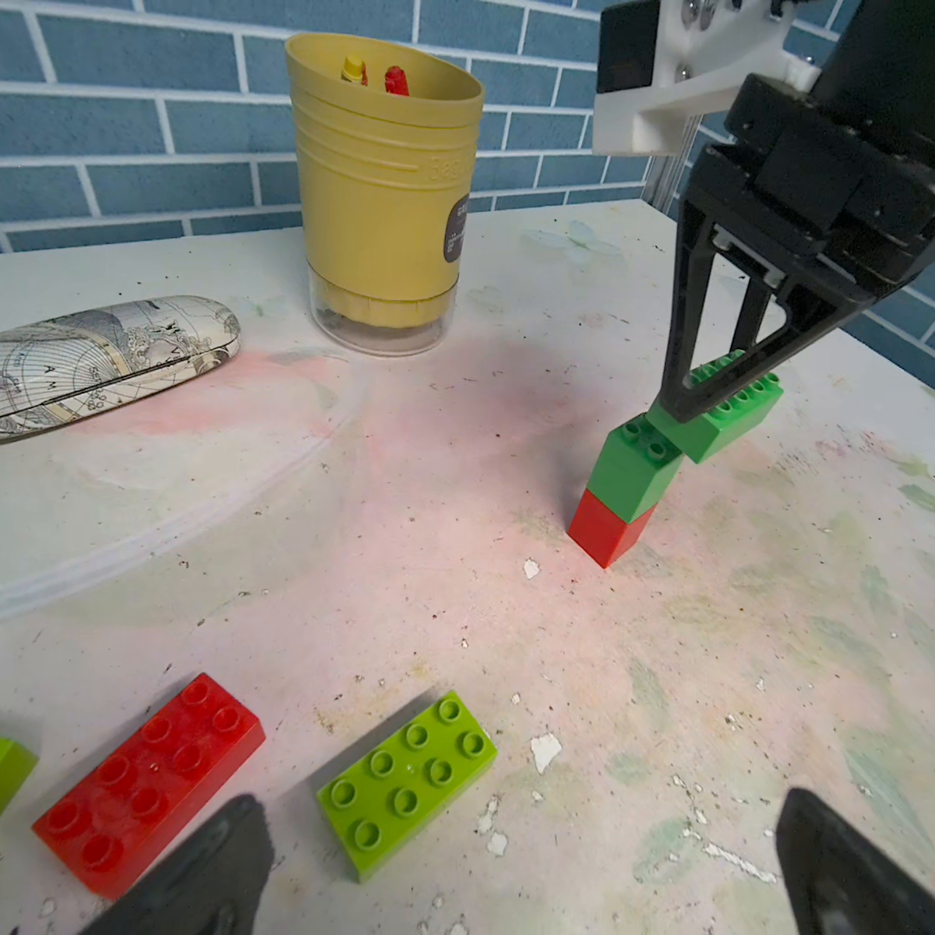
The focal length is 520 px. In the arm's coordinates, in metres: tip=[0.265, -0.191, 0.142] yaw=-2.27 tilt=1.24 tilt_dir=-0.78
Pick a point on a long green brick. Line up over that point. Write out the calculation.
Long green brick: pixel (382, 800)
Where the gripper would land: (439, 917)
Gap right in the picture ≈ -0.027 m
Gap up in the picture ≈ 0.030 m
Picture right, in the arm's axes = (cos(yaw), sin(yaw)) = (cos(-2.27), sin(-2.27)) = (-0.644, -0.765)
Picture up, in the arm's axes = (-sin(yaw), cos(yaw)) = (0.765, -0.644)
Move = gap right * picture right + gap up * picture up = -0.027 * (-0.644, -0.765) + 0.030 * (0.765, -0.644) = (0.040, 0.001) m
Target = tip + move = (0.265, -0.191) + (0.040, 0.001) = (0.305, -0.190) m
Length of the move = sqrt(0.040^2 + 0.001^2) = 0.040 m
Lined up to begin with (within 0.02 m)? 0.040 >= 0.02, so no
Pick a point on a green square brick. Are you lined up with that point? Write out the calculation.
Green square brick: pixel (637, 465)
Where the gripper would land: (439, 917)
Gap right in the picture ≈ 0.073 m
Gap up in the picture ≈ 0.161 m
Picture right, in the arm's axes = (cos(yaw), sin(yaw)) = (cos(-2.27), sin(-2.27)) = (-0.644, -0.765)
Picture up, in the arm's axes = (-sin(yaw), cos(yaw)) = (0.765, -0.644)
Move = gap right * picture right + gap up * picture up = 0.073 * (-0.644, -0.765) + 0.161 * (0.765, -0.644) = (0.076, -0.160) m
Target = tip + move = (0.265, -0.191) + (0.076, -0.160) = (0.341, -0.351) m
Length of the move = sqrt(0.076^2 + (-0.160)^2) = 0.177 m
Lined up (within 0.02 m)? 0.177 >= 0.02, so no
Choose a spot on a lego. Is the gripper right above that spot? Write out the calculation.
Lego: pixel (107, 829)
Where the gripper would land: (439, 917)
Gap right in the picture ≈ -0.116 m
Gap up in the picture ≈ 0.017 m
Picture right, in the arm's axes = (cos(yaw), sin(yaw)) = (cos(-2.27), sin(-2.27)) = (-0.644, -0.765)
Picture up, in the arm's axes = (-sin(yaw), cos(yaw)) = (0.765, -0.644)
Move = gap right * picture right + gap up * picture up = -0.116 * (-0.644, -0.765) + 0.017 * (0.765, -0.644) = (0.088, 0.078) m
Target = tip + move = (0.265, -0.191) + (0.088, 0.078) = (0.353, -0.113) m
Length of the move = sqrt(0.088^2 + 0.078^2) = 0.118 m
Lined up (within 0.02 m)? 0.118 >= 0.02, so no
